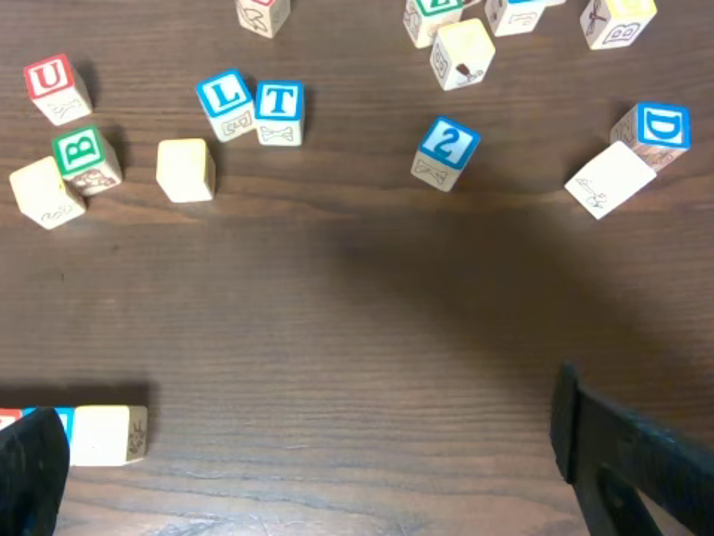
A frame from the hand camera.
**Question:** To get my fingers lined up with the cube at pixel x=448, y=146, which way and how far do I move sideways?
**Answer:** 8.9 cm to the right

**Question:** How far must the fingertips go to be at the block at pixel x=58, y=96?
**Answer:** 31.9 cm

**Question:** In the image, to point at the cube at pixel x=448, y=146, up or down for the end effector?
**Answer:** up

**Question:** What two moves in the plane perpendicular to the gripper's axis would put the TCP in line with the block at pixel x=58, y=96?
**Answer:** 16.5 cm to the left; 4.1 cm up

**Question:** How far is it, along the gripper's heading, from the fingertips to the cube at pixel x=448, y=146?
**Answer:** 22.7 cm

